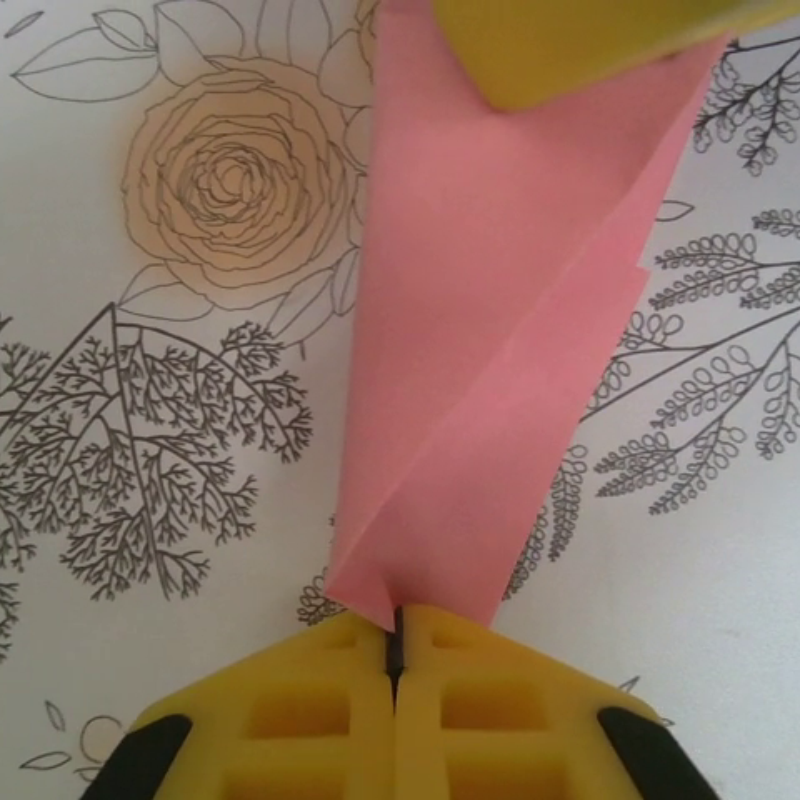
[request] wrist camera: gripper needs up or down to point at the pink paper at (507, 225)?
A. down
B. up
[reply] B. up
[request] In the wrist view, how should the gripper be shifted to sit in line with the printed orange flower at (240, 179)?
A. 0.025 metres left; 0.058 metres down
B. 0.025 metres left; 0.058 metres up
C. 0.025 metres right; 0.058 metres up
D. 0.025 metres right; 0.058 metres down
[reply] B. 0.025 metres left; 0.058 metres up
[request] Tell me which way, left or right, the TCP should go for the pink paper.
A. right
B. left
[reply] A. right
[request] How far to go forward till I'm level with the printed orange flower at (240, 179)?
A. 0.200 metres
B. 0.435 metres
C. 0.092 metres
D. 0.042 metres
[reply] D. 0.042 metres
